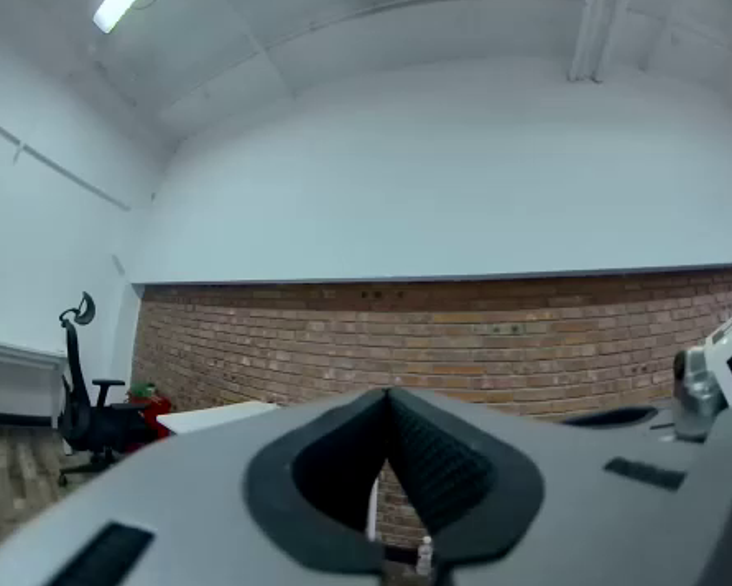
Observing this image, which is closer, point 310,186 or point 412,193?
point 412,193

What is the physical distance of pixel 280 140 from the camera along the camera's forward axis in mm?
1550

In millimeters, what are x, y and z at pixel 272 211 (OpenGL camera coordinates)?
(-566, 479, -1392)

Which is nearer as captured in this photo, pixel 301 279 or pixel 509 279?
pixel 509 279

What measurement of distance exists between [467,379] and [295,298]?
970 mm

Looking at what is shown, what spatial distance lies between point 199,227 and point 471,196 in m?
1.802

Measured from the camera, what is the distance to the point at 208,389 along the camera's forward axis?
4.705 ft

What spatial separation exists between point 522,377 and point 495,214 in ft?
2.374

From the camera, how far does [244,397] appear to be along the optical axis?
133.3cm

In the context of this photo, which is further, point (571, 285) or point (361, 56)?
point (361, 56)

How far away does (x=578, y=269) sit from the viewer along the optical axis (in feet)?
2.688

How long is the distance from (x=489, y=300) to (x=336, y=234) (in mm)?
796

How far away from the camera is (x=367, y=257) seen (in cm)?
112.8

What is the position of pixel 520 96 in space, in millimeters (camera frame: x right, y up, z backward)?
(923, 1171, -1056)

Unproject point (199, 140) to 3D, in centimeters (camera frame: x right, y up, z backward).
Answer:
(-173.5, 151.0, -201.7)

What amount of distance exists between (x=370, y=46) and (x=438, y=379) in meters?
2.146

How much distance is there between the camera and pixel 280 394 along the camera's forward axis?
126.4cm

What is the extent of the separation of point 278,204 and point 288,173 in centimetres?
23.1

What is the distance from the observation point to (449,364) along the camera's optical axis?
104.2cm

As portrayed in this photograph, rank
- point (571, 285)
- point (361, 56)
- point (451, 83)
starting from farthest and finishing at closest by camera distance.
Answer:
point (361, 56) → point (451, 83) → point (571, 285)

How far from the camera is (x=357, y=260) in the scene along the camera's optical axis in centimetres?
113.9

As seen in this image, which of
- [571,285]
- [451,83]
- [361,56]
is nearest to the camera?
[571,285]

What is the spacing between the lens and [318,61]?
140.4cm
